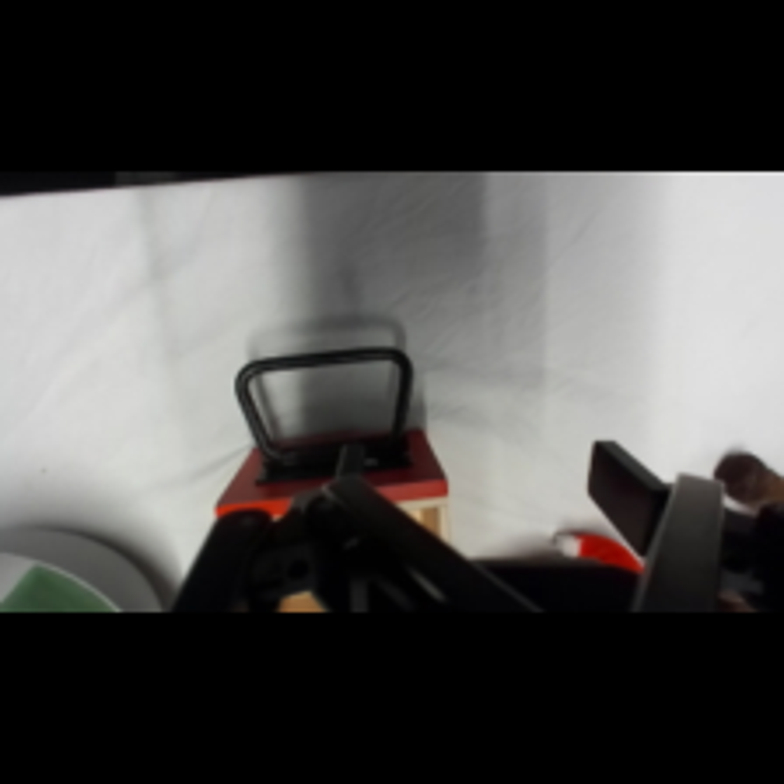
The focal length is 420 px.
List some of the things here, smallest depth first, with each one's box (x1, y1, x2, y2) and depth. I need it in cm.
1. red object: [560, 536, 644, 574]; 30.5 cm
2. brown object: [714, 452, 784, 511]; 30.6 cm

